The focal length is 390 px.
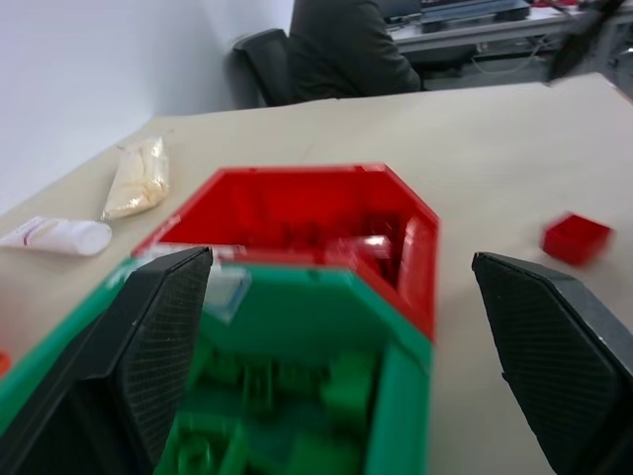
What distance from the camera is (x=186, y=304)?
0.270 feet

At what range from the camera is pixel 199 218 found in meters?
0.285

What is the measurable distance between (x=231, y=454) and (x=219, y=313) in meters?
0.074

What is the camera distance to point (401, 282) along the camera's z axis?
216mm

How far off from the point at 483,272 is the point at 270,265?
0.115 m

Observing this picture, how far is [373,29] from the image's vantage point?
85.8cm

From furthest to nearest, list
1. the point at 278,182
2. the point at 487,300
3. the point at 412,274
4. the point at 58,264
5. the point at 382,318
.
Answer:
1. the point at 58,264
2. the point at 278,182
3. the point at 412,274
4. the point at 382,318
5. the point at 487,300

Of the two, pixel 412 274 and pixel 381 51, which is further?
pixel 381 51

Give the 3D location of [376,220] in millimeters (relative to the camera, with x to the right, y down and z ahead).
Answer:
(45, -14, 286)

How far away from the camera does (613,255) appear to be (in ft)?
0.884

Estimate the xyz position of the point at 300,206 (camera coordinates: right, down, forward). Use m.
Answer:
(-0.011, -0.026, 0.304)

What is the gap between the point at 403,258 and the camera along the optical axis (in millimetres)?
234

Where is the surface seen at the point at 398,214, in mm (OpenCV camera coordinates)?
(60, -18, 280)

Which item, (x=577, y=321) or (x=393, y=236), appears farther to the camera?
(x=393, y=236)

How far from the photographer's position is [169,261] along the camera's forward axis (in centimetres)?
8.4

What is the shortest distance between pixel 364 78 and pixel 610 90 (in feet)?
1.666

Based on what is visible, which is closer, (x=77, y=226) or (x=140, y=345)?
(x=140, y=345)

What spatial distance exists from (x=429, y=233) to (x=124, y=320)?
234 millimetres

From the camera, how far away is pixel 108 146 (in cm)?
70.9

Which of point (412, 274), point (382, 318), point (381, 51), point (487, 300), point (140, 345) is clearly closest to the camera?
point (140, 345)

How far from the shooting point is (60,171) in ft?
2.044

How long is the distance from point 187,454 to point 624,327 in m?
0.149
